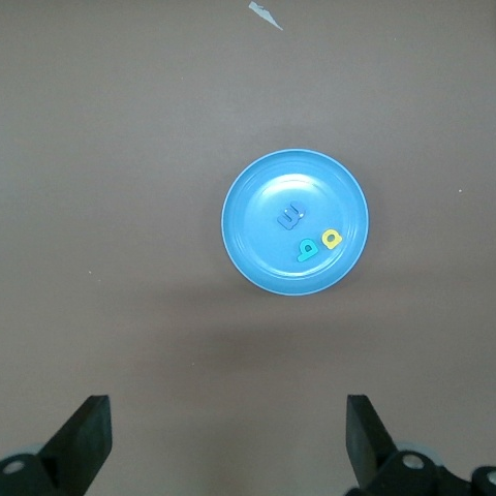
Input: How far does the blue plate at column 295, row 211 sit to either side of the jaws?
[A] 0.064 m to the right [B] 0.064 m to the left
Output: A
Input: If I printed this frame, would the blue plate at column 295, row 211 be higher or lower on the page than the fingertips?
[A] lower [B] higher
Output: B
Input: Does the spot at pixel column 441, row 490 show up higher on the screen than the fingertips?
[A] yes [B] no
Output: B
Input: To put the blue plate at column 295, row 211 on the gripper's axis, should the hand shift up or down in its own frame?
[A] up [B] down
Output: A
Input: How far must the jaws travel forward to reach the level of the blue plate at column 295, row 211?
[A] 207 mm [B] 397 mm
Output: B
